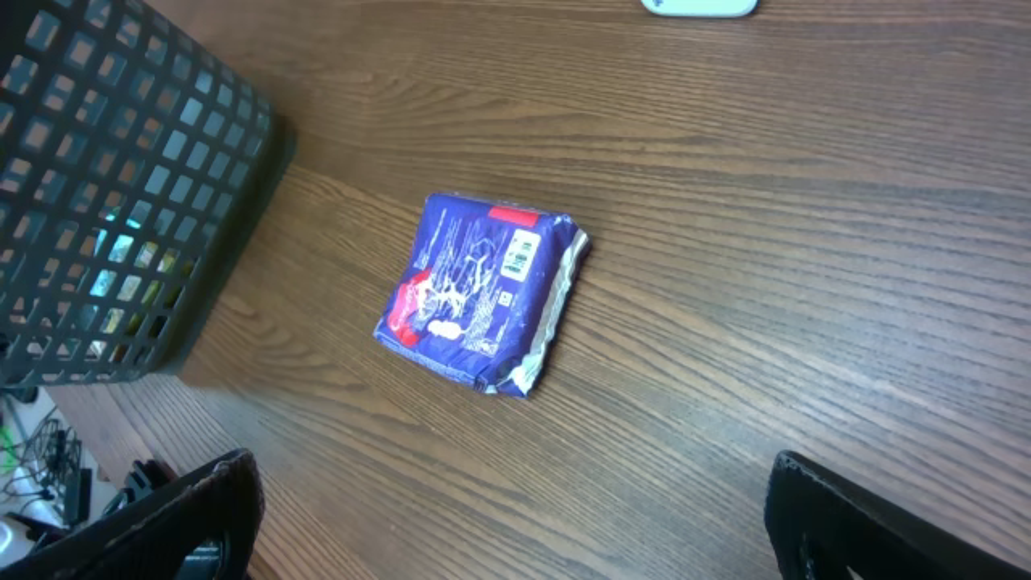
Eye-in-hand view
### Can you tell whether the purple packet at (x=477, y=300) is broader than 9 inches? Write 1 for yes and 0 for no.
0

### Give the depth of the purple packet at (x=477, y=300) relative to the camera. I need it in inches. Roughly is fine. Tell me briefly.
Estimated at 14 inches.

